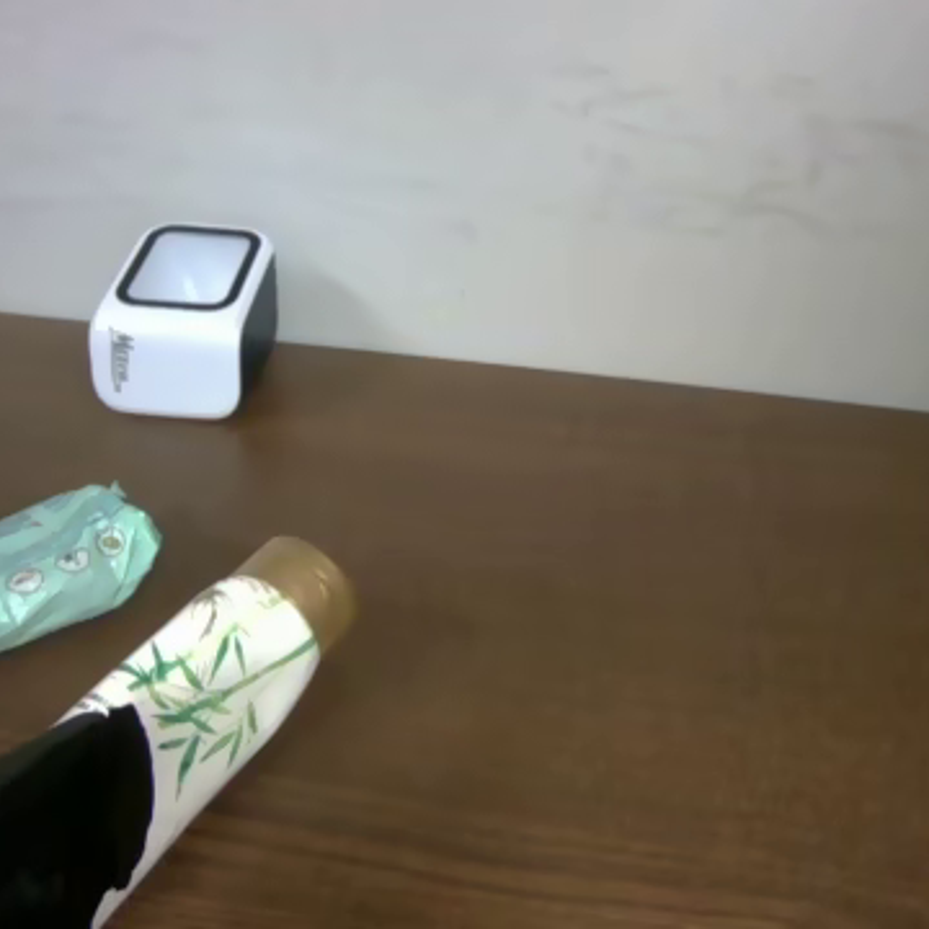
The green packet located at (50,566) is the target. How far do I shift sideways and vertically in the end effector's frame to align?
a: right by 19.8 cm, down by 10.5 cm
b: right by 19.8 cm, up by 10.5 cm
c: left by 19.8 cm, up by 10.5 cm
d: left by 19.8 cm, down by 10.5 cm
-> d
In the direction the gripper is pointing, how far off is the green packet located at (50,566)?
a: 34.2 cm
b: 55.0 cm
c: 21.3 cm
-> c
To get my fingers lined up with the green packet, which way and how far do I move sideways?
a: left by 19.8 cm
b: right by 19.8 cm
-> a
